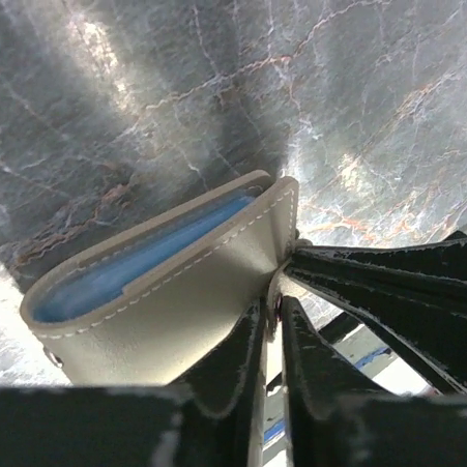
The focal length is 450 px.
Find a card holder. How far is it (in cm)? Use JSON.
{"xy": [136, 305], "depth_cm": 11.0}
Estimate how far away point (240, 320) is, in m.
0.12
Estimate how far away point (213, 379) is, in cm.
8.0
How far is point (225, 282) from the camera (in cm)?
13.1
